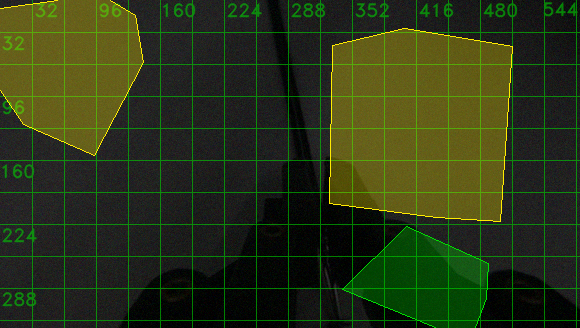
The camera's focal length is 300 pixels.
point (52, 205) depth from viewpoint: 11.0cm
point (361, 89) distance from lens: 12.7cm
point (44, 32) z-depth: 13.2cm
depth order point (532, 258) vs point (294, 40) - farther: point (294, 40)
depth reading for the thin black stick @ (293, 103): 12.4cm
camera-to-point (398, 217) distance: 11.2cm
